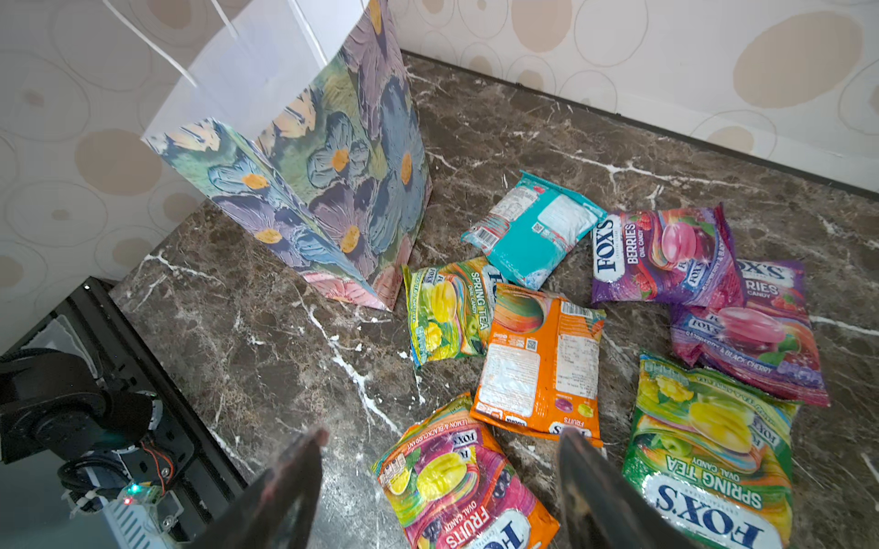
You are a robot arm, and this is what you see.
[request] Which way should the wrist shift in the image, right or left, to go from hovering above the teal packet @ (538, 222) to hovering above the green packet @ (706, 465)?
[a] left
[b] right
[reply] [b]
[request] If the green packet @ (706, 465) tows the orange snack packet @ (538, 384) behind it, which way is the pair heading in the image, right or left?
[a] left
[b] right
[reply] [b]
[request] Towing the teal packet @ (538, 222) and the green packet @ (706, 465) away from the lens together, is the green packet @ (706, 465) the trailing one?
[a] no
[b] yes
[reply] [b]
